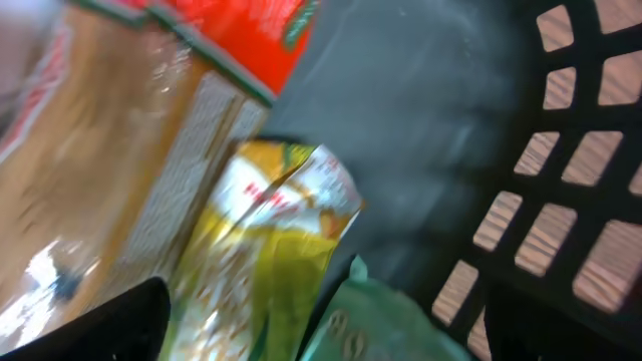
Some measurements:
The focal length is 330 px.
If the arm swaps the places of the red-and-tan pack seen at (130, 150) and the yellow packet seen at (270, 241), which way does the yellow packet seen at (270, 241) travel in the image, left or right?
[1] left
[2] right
[1] left
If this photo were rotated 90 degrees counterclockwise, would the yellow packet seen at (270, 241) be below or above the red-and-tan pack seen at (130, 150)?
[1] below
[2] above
[2] above
